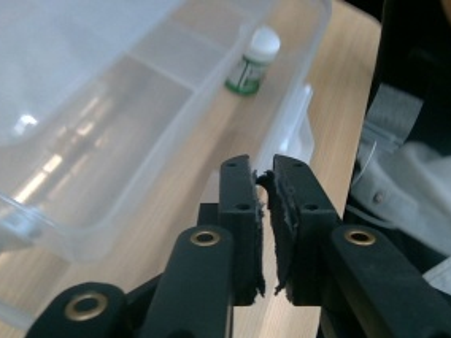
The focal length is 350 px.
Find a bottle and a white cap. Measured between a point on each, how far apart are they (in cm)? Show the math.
Bottle: pixel (246, 75), depth ≈ 32.6 cm
White cap: pixel (265, 42), depth ≈ 30.6 cm
Offset in the image plane ≈ 2.8 cm
Depth offset = 32.6 - 30.6 = 2.0 cm
Straight-line distance = sqrt(offset in the image plane^2 + depth offset^2) = sqrt(2.8^2 + 2.0^2) = 3.4 cm
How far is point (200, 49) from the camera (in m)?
0.361
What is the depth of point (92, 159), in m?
0.262
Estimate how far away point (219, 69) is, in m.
0.355
